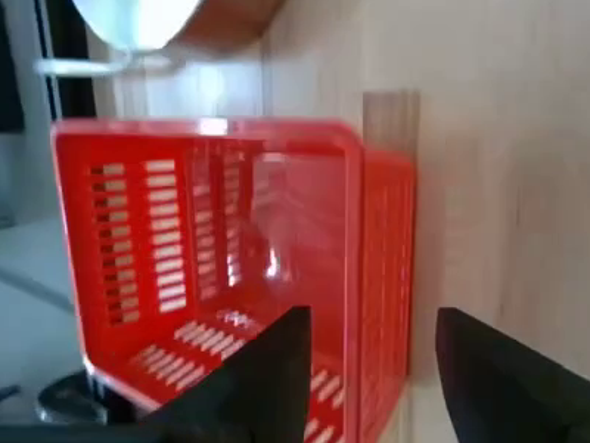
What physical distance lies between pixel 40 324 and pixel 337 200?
2459 millimetres

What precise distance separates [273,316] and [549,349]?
127 millimetres

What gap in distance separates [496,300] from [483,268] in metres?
0.01

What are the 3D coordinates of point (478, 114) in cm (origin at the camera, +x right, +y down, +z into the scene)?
(6.5, -3.8, 16.6)

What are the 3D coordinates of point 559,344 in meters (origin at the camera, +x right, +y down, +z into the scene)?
(0.094, 0.044, 0.160)

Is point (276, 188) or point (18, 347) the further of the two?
point (18, 347)

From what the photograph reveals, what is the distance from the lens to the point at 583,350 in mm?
155

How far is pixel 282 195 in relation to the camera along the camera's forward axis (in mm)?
227

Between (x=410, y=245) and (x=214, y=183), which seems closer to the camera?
(x=410, y=245)

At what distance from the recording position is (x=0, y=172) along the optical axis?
7.541 feet

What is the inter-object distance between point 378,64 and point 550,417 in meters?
0.16

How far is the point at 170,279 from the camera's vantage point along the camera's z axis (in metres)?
0.23

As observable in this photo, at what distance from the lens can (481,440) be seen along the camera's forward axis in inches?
3.03

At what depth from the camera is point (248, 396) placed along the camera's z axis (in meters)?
0.06

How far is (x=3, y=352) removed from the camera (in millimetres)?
2565

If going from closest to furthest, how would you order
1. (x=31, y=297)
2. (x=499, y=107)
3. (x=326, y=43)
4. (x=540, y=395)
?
(x=540, y=395) → (x=499, y=107) → (x=326, y=43) → (x=31, y=297)

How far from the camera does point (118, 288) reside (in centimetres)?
22.1

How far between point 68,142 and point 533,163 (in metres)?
0.18

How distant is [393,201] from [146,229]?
0.12 m

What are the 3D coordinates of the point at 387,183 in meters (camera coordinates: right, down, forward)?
(0.031, -0.012, 0.157)

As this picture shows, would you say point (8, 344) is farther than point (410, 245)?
Yes

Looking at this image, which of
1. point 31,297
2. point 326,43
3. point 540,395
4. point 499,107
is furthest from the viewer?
point 31,297

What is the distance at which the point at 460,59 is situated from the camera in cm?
16.7
